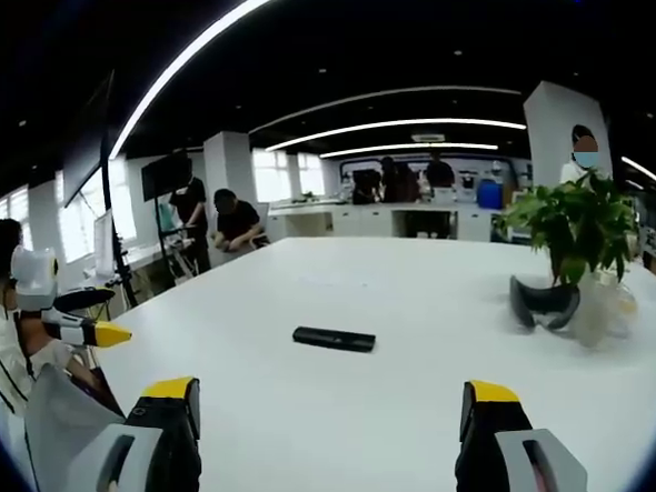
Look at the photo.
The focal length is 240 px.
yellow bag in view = false
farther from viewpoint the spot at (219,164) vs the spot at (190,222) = spot at (219,164)
